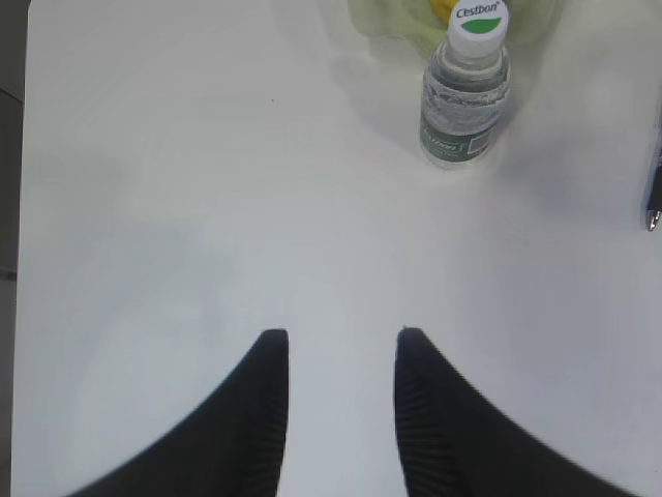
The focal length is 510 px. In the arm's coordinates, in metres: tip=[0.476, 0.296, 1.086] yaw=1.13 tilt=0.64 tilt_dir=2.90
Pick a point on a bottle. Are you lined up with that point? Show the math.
Bottle: at (468, 72)
Going straight down, the gripper lands at: (387, 367)
Error right in the image ≈ 0.058 m
Error up in the image ≈ 0.173 m
Image right, in the arm's axes = (cos(yaw), sin(yaw)) = (cos(1.13), sin(1.13)) = (0.427, 0.904)
Image up, in the arm's axes = (-sin(yaw), cos(yaw)) = (-0.904, 0.427)
Move = error right · image right + error up · image up = 0.058 · (0.427, 0.904) + 0.173 · (-0.904, 0.427) = (-0.132, 0.126) m
Goal = tip + move = (0.476, 0.296) + (-0.132, 0.126) = (0.344, 0.422) m
Distance to move = √((-0.132)² + 0.126²) = 0.182 m
Lined up (within 0.02 m)? 0.182 ≥ 0.02, so no
